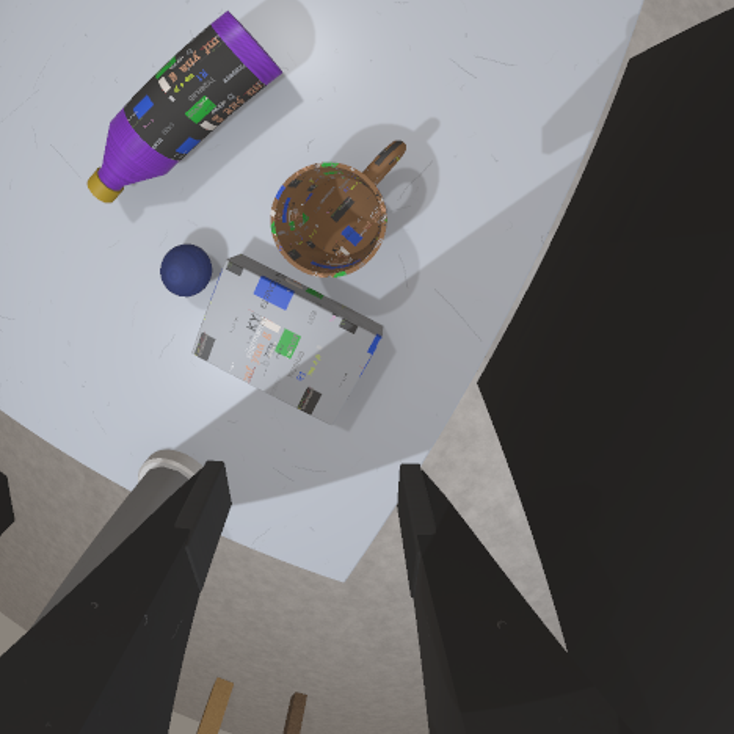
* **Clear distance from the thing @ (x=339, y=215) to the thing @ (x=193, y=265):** 73 millimetres
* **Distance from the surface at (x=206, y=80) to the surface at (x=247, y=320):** 178 millimetres
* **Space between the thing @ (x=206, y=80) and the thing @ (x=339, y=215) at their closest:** 76 millimetres
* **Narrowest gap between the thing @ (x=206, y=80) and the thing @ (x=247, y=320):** 86 millimetres
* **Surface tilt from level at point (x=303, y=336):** 0°
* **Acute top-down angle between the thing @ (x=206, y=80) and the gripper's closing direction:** 36°
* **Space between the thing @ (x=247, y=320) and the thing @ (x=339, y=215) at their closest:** 27 millimetres
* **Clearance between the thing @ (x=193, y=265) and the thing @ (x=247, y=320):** 11 millimetres
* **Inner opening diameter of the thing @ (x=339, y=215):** 67 millimetres
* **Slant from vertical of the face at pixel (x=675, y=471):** 0°
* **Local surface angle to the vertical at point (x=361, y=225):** 90°
